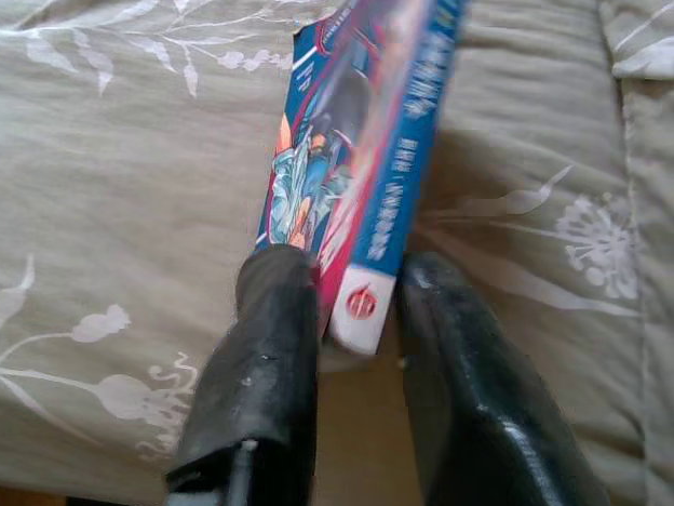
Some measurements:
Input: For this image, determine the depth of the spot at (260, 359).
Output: 0.060 m
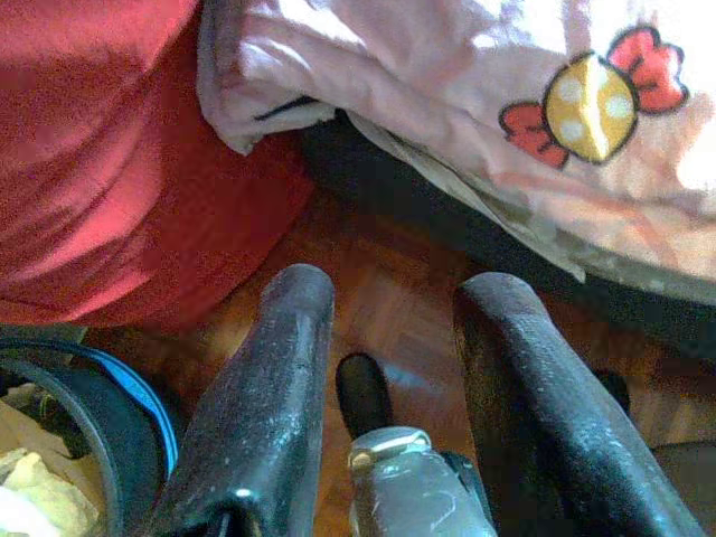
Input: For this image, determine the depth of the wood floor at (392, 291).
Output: 0.712 m
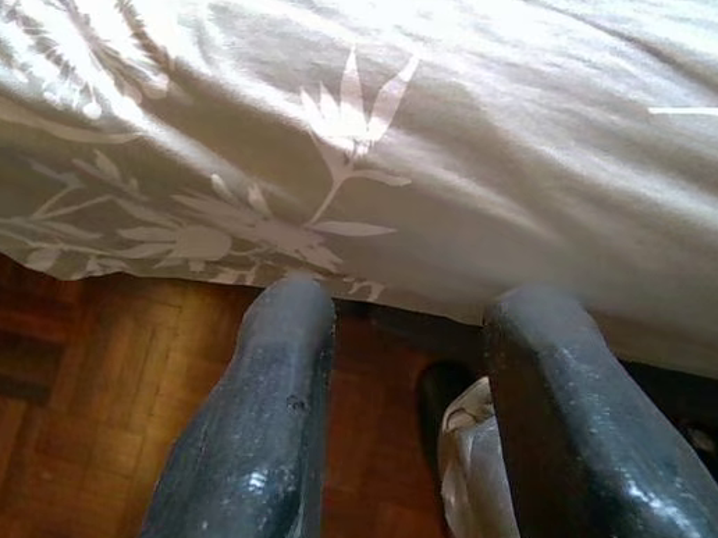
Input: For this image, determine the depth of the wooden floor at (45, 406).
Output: 0.719 m
